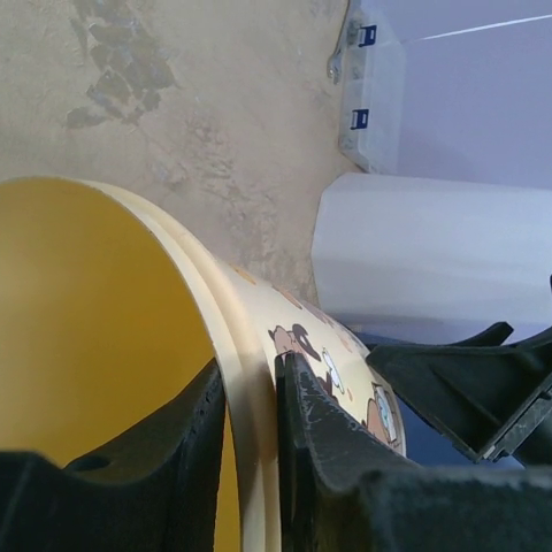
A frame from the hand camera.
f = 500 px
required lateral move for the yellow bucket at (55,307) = left
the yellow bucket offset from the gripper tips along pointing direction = 6.1 centimeters
